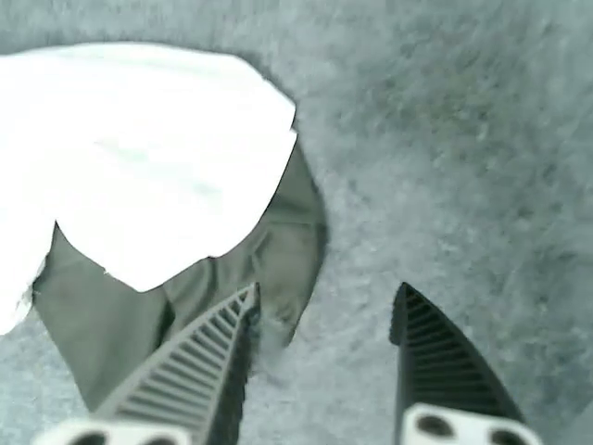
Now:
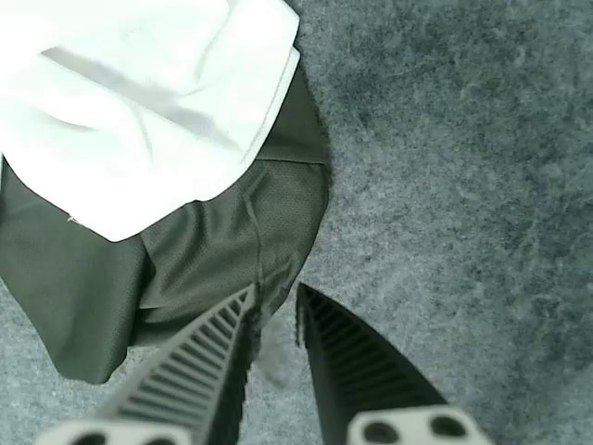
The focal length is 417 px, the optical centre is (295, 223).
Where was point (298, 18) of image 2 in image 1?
[295, 105]
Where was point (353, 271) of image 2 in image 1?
[351, 317]
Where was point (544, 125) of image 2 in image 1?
[512, 188]
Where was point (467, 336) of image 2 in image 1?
hidden
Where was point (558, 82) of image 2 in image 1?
[520, 152]
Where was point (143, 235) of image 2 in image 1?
[165, 287]
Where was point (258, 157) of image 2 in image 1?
[262, 219]
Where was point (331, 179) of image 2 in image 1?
[327, 236]
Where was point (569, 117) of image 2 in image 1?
[533, 181]
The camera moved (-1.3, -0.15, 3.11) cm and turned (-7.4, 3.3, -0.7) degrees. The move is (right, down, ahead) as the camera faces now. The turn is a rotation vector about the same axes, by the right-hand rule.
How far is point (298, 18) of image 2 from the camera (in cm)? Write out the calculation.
Match in image 1: (295, 105)
Lens distortion: small
Without the rotation = (295, 105) rotated by (7.4, -3.3, 0.7) degrees = (272, 44)
Disparity in x = 272 - 298 = -26 px
Pixels from centre = 272 - 295 = -23 px
Depth = (focal length * move right - pixels from centre * move ahead) / disparity = (417 * (-1.3) - (-23) * 3.11) / (-26) = (-542.1 - (-71.53)) / (-26) = -470.57 / (-26) = 18.1 cm
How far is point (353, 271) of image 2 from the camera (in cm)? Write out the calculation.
Match in image 1: (351, 317)
Lens distortion: small
Without the rotation = (351, 317) rotated by (7.4, -3.3, 0.7) degrees = (325, 262)
Disparity in x = 325 - 353 = -28 px
Pixels from centre = 325 - 295 = 30 px
Depth = (focal length * move right - pixels from centre * move ahead) / disparity = (417 * (-1.3) - 30 * 3.11) / (-28) = (-542.1 - 93.3) / (-28) = -635.4 / (-28) = 22.7 cm
